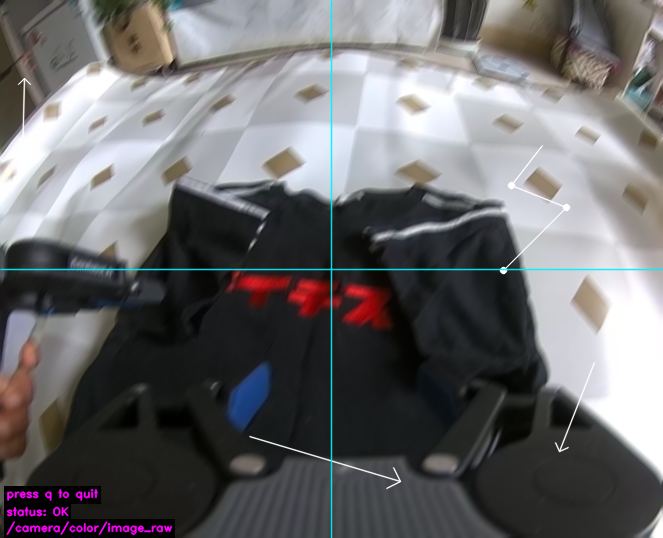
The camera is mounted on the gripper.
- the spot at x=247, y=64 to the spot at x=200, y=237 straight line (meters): 0.596
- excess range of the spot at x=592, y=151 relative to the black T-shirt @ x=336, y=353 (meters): 0.166
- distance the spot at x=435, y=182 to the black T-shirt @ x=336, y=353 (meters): 0.254
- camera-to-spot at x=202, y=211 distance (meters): 0.290
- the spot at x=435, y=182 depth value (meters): 0.378
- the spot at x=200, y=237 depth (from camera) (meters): 0.289
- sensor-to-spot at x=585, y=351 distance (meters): 0.218
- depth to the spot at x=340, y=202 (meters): 0.326
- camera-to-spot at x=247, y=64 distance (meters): 0.655
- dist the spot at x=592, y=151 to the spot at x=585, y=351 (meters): 0.400
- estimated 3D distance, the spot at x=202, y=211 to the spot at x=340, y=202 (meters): 0.136
